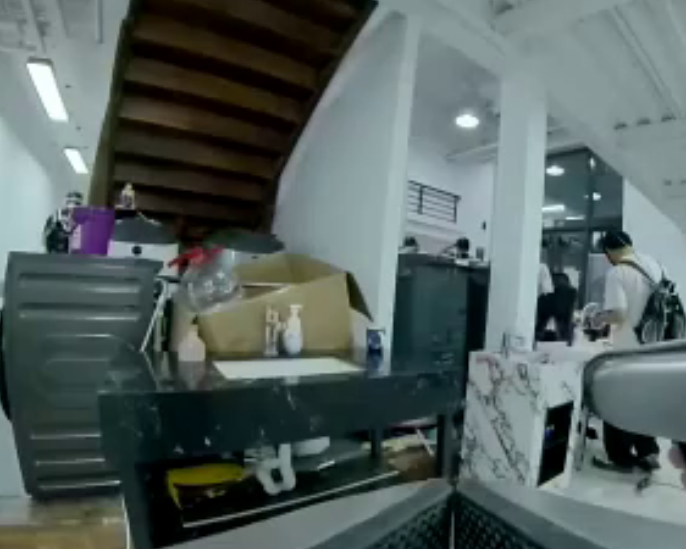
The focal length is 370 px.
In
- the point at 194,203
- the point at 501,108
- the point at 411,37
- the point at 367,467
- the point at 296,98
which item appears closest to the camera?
the point at 367,467

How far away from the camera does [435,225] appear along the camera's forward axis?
179.40 inches

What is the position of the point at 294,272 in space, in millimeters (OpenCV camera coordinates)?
(-244, -13, 1885)

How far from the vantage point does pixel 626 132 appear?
2894 millimetres

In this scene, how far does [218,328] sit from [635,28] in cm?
291.3

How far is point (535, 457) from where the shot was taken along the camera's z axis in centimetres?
144.2

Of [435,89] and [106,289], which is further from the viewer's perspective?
[435,89]

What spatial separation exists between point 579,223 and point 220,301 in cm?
483.0

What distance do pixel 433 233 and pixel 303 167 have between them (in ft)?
7.34

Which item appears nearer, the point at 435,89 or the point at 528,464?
the point at 528,464

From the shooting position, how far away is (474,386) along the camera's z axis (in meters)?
1.82

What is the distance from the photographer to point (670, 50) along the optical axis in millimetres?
1711

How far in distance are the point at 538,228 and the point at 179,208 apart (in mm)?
2896

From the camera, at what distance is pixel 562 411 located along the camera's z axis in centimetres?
154.2

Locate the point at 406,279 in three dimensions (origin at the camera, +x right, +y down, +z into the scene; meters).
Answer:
(0.347, 0.026, 2.030)

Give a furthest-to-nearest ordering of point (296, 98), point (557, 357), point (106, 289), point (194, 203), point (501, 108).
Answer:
1. point (194, 203)
2. point (296, 98)
3. point (501, 108)
4. point (557, 357)
5. point (106, 289)

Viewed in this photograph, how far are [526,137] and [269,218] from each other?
224.3cm

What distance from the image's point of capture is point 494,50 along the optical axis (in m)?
2.04

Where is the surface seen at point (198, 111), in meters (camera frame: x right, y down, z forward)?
(-1.047, -1.139, 2.555)

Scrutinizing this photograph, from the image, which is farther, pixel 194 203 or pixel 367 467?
pixel 194 203

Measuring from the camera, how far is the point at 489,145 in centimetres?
410.6

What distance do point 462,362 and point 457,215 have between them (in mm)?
2917

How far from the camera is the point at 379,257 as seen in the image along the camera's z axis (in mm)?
1874
